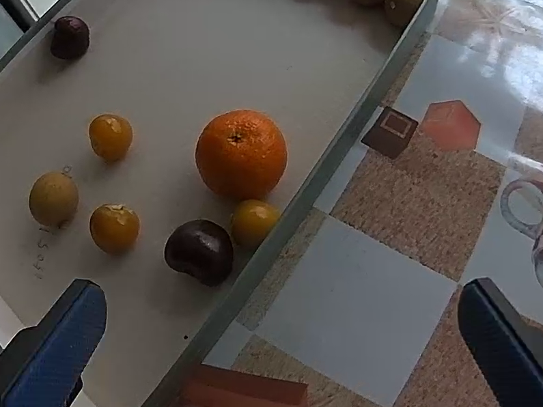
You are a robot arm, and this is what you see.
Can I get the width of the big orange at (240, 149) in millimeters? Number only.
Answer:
38
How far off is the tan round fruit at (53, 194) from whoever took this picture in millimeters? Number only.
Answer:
180
